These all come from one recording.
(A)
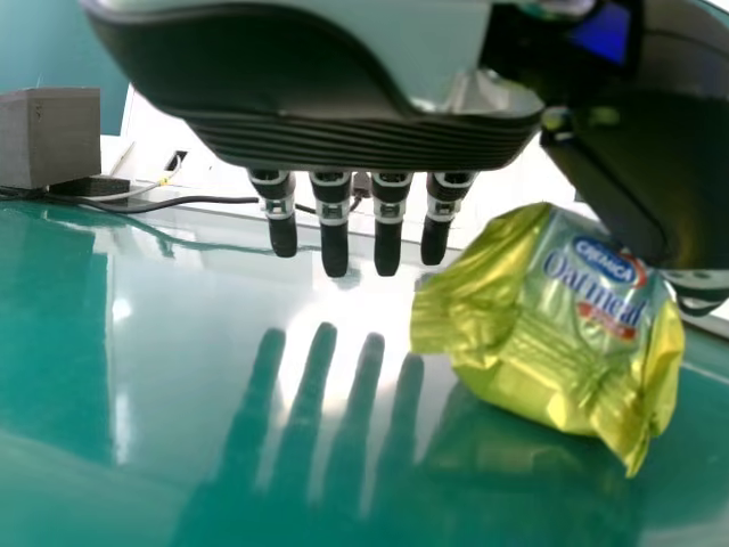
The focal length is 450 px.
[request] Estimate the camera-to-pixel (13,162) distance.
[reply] 31.6 cm
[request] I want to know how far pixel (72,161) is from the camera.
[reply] 36.1 cm
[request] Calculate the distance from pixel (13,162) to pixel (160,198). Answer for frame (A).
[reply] 15.2 cm
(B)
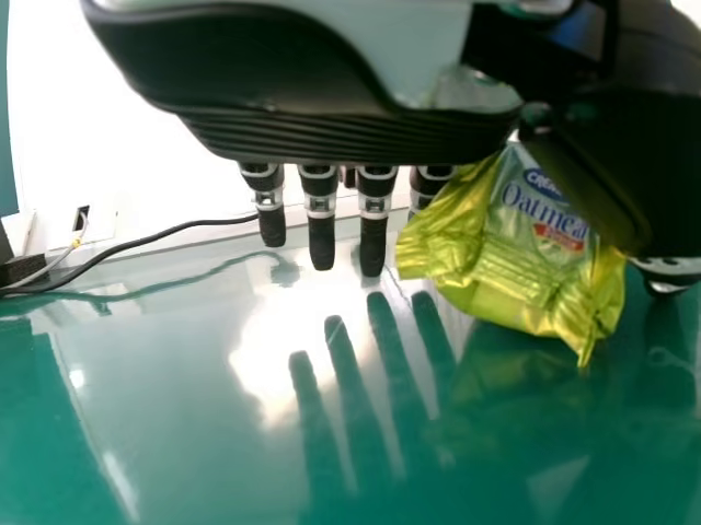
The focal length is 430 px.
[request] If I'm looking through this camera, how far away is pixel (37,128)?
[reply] 42.7 cm
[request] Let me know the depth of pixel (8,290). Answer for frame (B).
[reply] 30.1 cm
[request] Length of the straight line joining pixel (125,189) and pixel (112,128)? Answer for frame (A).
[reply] 16.4 cm
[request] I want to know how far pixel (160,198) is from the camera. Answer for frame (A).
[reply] 41.5 cm
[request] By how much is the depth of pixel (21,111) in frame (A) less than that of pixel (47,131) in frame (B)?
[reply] 12.8 cm
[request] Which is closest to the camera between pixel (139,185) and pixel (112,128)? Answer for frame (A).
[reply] pixel (139,185)
